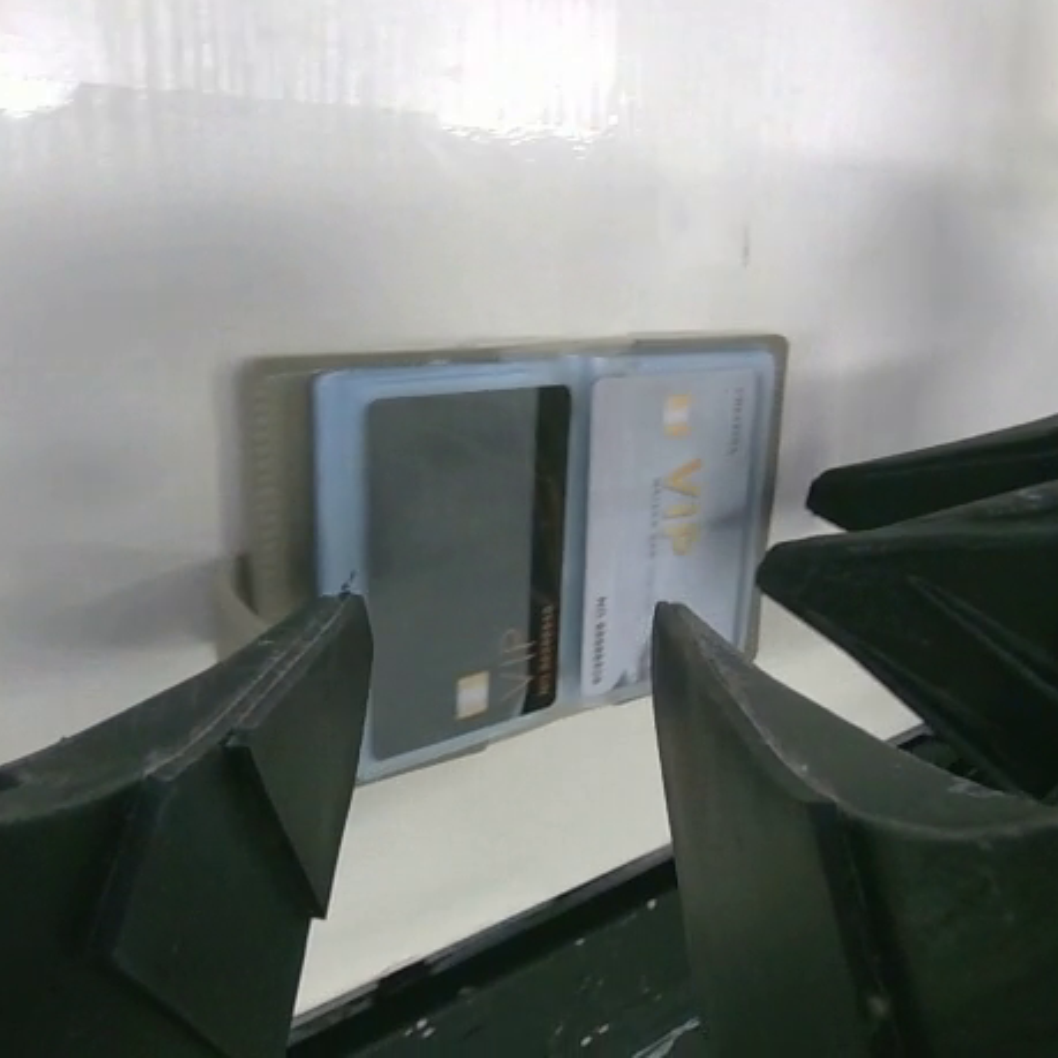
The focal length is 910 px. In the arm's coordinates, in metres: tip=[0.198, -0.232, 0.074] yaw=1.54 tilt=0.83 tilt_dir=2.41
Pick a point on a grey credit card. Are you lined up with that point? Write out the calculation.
Grey credit card: at (671, 487)
Going straight down, the gripper lands at: (361, 521)
Offset right in the image ≈ 0.089 m
Offset up in the image ≈ -0.005 m (measured in the arm's xy plane; from this camera angle, the point appears above the landing spot)
Image right, in the arm's axes = (cos(yaw), sin(yaw)) = (cos(1.54), sin(1.54)) = (0.031, 1.000)
Image up, in the arm's axes = (-sin(yaw), cos(yaw)) = (-1.000, 0.031)
Move = offset right * image right + offset up * image up = 0.089 * (0.031, 1.000) + (-0.005) * (-1.000, 0.031) = (0.008, 0.089) m
Target = tip + move = (0.198, -0.232) + (0.008, 0.089) = (0.206, -0.143) m
Length of the move = sqrt(0.008^2 + 0.089^2) = 0.089 m
Lined up (within 0.02 m)? 0.089 >= 0.02, so no
